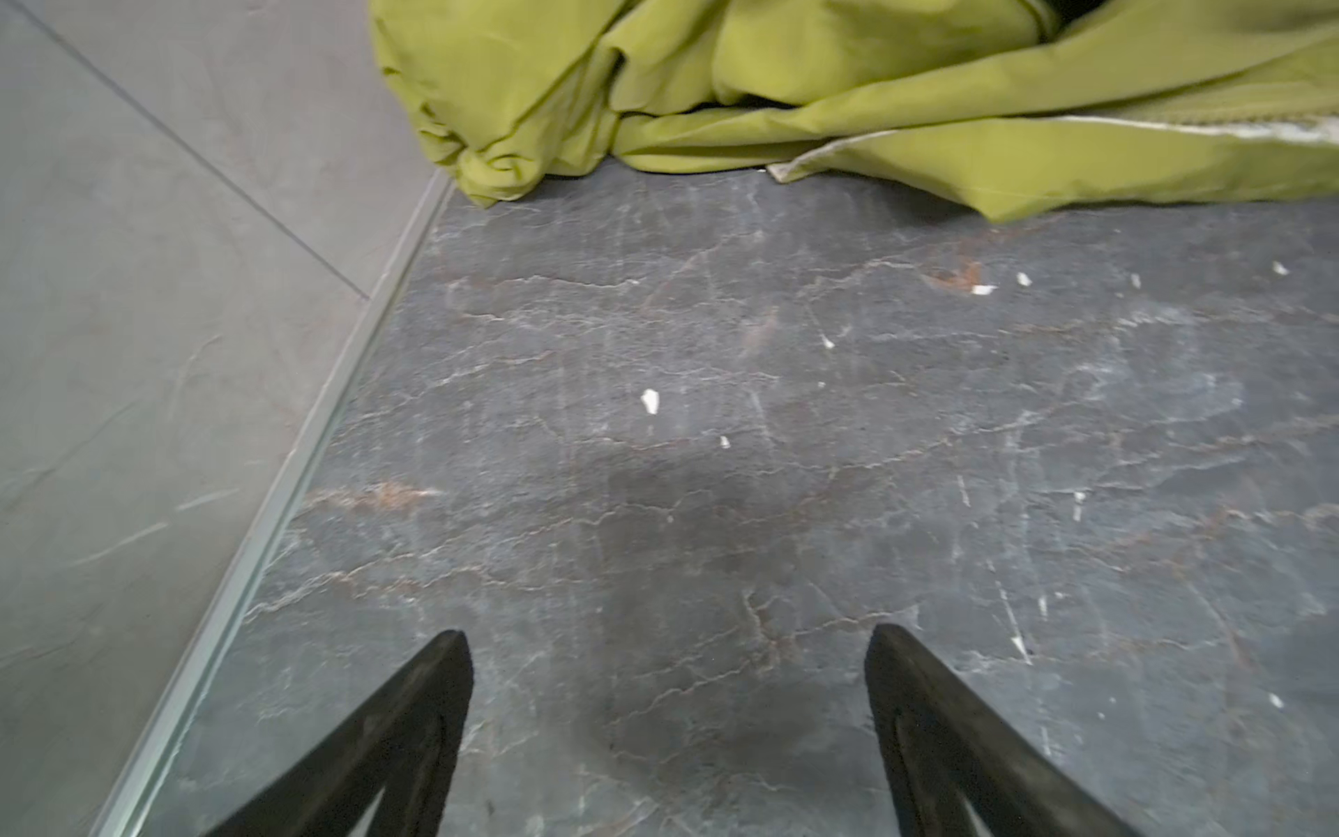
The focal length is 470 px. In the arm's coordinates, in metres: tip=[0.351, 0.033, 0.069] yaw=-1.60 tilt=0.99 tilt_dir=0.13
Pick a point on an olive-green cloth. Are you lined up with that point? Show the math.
Olive-green cloth: pixel (1164, 100)
Where the gripper would land if lowered vertically: (707, 675)
Offset right in the picture ≈ 0.144 m
Offset up in the picture ≈ 0.130 m
Picture right, in the arm's axes = (cos(yaw), sin(yaw)) = (cos(-1.60), sin(-1.60)) = (-0.029, -1.000)
Picture up, in the arm's axes = (-sin(yaw), cos(yaw)) = (1.000, -0.029)
Move = offset right × picture right + offset up × picture up = 0.144 × (-0.029, -1.000) + 0.130 × (1.000, -0.029) = (0.126, -0.148) m
Target = tip + move = (0.351, 0.033) + (0.126, -0.148) = (0.477, -0.115) m
Distance to move = √(0.126² + (-0.148)²) = 0.194 m
Lined up (within 0.02 m)? 0.194 ≥ 0.02, so no
